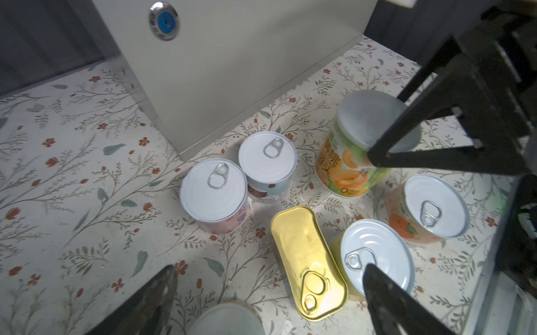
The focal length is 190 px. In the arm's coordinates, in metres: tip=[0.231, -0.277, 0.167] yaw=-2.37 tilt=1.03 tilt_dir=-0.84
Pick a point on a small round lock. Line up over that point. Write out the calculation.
Small round lock: pixel (164, 20)
Going straight down, the gripper lands at: (260, 287)
Gap right in the picture ≈ -0.092 m
Gap up in the picture ≈ 0.185 m
Picture right, in the arm's axes = (cos(yaw), sin(yaw)) = (cos(-2.37), sin(-2.37)) = (-0.717, -0.697)
Picture up, in the arm's axes = (-sin(yaw), cos(yaw)) = (0.697, -0.717)
Move = gap right · picture right + gap up · picture up = -0.092 · (-0.717, -0.697) + 0.185 · (0.697, -0.717) = (0.195, -0.069) m
New position = tip + move = (0.231, -0.277) + (0.195, -0.069) = (0.426, -0.346) m
Length of the move = √(0.195² + (-0.069)²) = 0.207 m
Lined up to begin with (within 0.02 m)? 0.207 ≥ 0.02, so no
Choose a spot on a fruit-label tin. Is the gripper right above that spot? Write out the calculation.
Fruit-label tin: pixel (357, 153)
Going straight down, the gripper lands at: (260, 287)
Gap right in the picture ≈ 0.083 m
Gap up in the picture ≈ 0.091 m
Picture right, in the arm's axes = (cos(yaw), sin(yaw)) = (cos(-2.37), sin(-2.37)) = (-0.717, -0.697)
Picture up, in the arm's axes = (-sin(yaw), cos(yaw)) = (0.697, -0.717)
Move = gap right · picture right + gap up · picture up = 0.083 · (-0.717, -0.697) + 0.091 · (0.697, -0.717) = (0.004, -0.123) m
New position = tip + move = (0.231, -0.277) + (0.004, -0.123) = (0.235, -0.400) m
Length of the move = √(0.004² + (-0.123)²) = 0.123 m
Lined up (within 0.02 m)? 0.123 ≥ 0.02, so no
